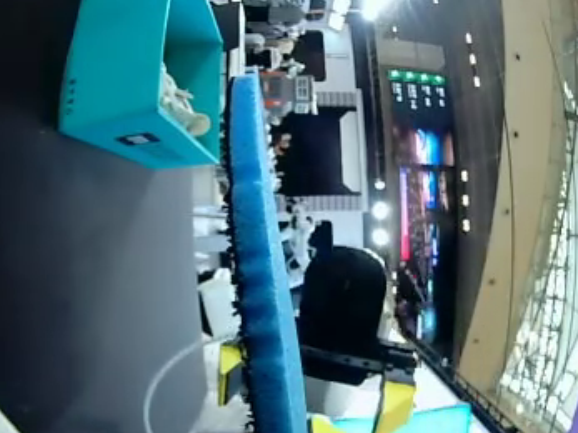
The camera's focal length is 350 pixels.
| depth reading for the point at <219, 430> | 107 cm |
| the point at <50, 383> compared to the point at <558, 230>, nearer | The point at <50, 383> |
| range to the point at <473, 25> | 545 cm |
| viewer distance to the point at <548, 340> | 434 cm |
